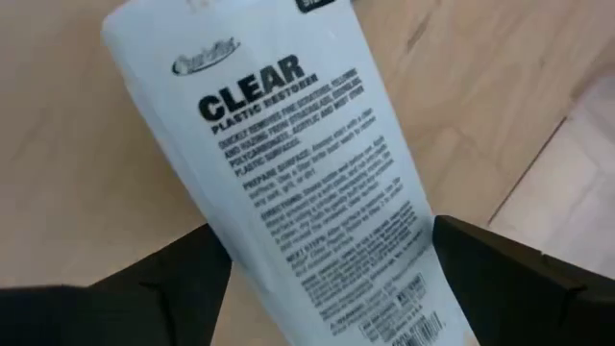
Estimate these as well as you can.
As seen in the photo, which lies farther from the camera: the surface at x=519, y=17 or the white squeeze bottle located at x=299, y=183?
The surface at x=519, y=17.
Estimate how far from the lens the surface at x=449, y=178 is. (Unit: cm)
12.8 cm.
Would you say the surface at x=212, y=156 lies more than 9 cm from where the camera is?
No.
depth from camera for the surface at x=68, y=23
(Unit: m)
0.084 m.
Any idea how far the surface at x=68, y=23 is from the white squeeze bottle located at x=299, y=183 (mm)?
76 mm.
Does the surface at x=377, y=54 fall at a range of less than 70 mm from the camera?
No.
